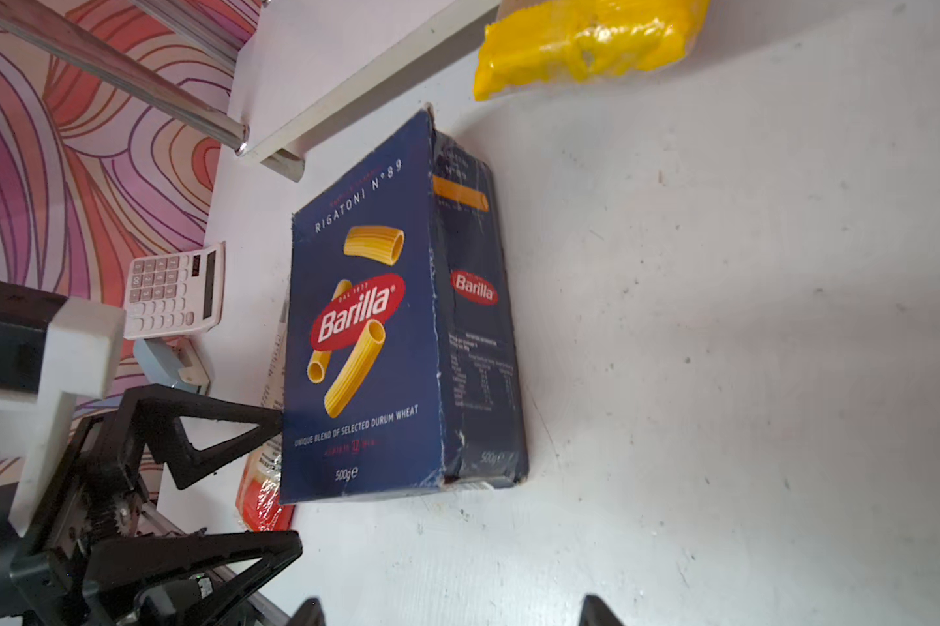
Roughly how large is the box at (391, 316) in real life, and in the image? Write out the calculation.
Real size ≈ 19.4 cm
Edge pixels: (378, 147), (405, 493)
Size in the image = √((405 − 378)² + (493 − 147)²) = 347 px
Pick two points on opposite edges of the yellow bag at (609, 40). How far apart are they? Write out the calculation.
Real size ≈ 8.3 cm
Edge pixels: (485, 40), (693, 40)
Size in the image = 693 − 485 = 208 px
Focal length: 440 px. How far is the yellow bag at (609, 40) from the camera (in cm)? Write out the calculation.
Distance from the camera = focal length × real size / size in the image = 440 × 8.3 / 208 = 17.6 cm
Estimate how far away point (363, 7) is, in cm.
31.9
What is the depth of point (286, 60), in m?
0.407
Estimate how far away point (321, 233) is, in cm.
30.2
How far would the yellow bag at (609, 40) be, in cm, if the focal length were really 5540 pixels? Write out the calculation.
Distance from the camera = focal length × real size / size in the image = 5540 × 8.3 / 208 = 221.1 cm
